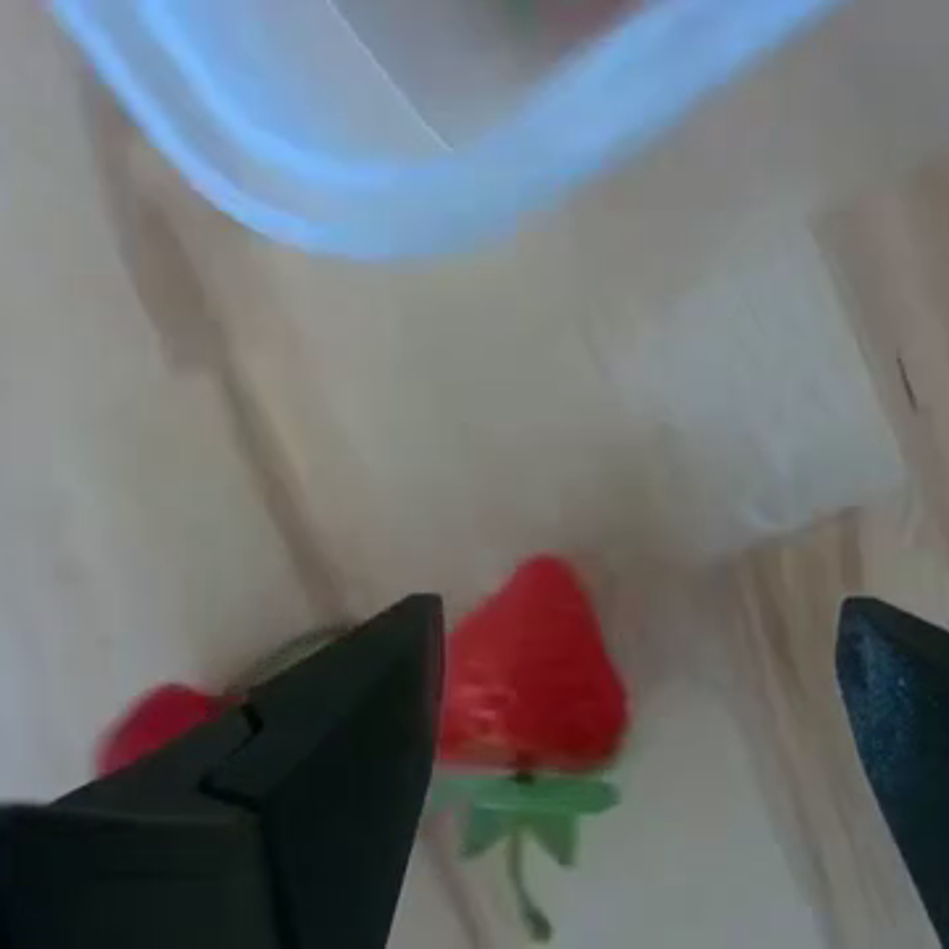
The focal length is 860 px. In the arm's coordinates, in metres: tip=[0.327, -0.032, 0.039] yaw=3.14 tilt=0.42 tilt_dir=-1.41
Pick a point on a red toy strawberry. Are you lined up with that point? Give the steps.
Red toy strawberry: pixel (533, 686)
Going straight down, the gripper lands at: (642, 608)
Error right in the picture ≈ -0.016 m
Error up in the picture ≈ -0.009 m
Picture right, in the arm's axes = (cos(yaw), sin(yaw)) = (cos(3.14), sin(3.14)) = (-1.000, 0.002)
Picture up, in the arm's axes = (-sin(yaw), cos(yaw)) = (-0.002, -1.000)
Move = error right × picture right + error up × picture up = -0.016 × (-1.000, 0.002) + (-0.009) × (-0.002, -1.000) = (0.016, 0.009) m
New position = tip + move = (0.327, -0.032) + (0.016, 0.009) = (0.343, -0.023) m
Distance to move = √(0.016² + 0.009²) = 0.018 m
Lined up (within 0.02 m)? 0.018 < 0.02, so yes
